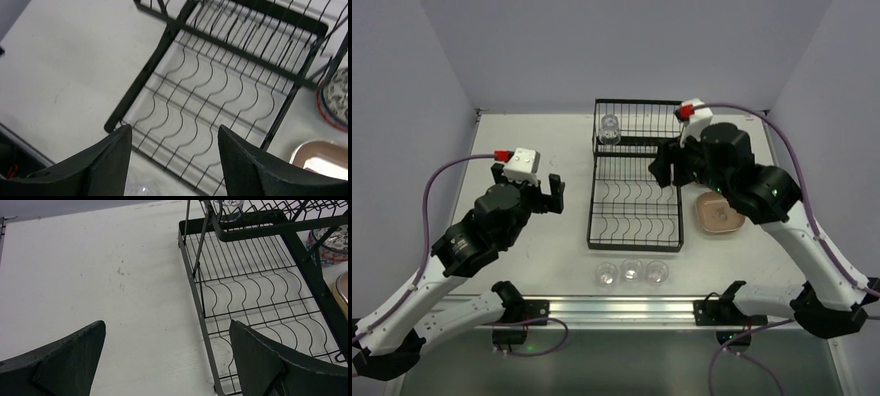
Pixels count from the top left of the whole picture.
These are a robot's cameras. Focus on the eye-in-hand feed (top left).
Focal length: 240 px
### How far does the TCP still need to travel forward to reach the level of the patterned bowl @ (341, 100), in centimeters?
19 cm

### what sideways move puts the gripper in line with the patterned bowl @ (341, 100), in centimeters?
32 cm to the right

